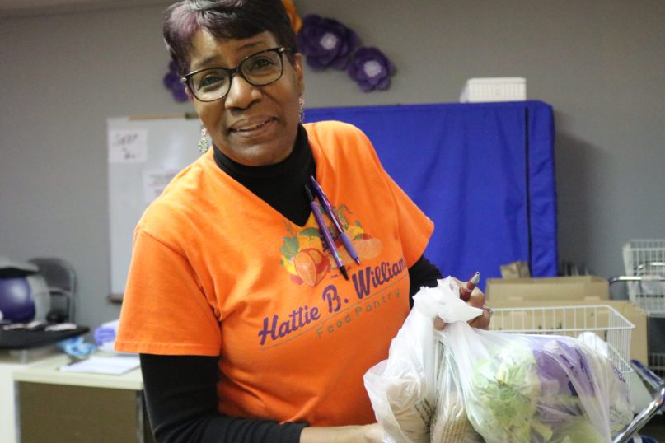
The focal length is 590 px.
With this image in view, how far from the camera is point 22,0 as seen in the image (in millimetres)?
3929

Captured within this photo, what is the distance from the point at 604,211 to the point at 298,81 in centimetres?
286

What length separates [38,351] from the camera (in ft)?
9.04

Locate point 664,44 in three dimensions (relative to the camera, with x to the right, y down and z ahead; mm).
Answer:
(1861, -990, 3172)

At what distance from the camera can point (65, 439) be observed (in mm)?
2521

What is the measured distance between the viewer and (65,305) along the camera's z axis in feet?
13.5

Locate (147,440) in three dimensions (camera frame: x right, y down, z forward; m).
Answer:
(-0.75, 0.89, 2.46)

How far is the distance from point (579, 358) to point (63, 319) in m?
4.03

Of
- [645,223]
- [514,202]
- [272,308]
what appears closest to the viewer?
[272,308]

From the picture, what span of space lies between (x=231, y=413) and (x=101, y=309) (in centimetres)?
350

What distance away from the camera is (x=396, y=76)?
11.5 ft

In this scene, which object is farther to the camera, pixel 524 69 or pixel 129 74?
pixel 129 74

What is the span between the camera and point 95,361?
265 cm

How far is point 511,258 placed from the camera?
2.79 meters

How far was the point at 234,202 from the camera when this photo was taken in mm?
908

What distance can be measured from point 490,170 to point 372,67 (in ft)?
3.52

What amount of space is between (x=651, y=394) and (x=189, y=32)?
180 centimetres

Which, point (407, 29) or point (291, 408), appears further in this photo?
point (407, 29)

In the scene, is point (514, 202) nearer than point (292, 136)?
No

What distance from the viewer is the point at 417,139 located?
287cm

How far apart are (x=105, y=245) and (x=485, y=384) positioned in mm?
3824

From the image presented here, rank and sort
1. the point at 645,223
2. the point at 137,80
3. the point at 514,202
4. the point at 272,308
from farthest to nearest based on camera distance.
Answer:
1. the point at 137,80
2. the point at 645,223
3. the point at 514,202
4. the point at 272,308

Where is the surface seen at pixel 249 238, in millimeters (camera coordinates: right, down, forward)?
(-124, 25, 890)
